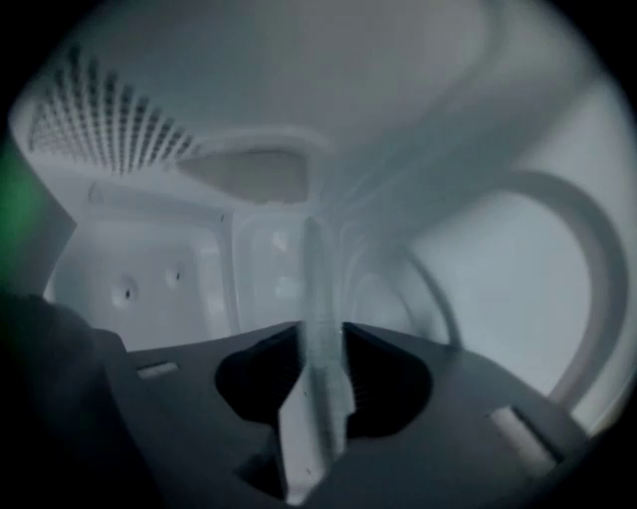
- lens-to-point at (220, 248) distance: 21.2 cm.
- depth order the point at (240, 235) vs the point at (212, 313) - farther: The point at (240, 235).
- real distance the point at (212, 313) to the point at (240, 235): 14.0 cm.
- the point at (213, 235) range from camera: 19.8 cm.
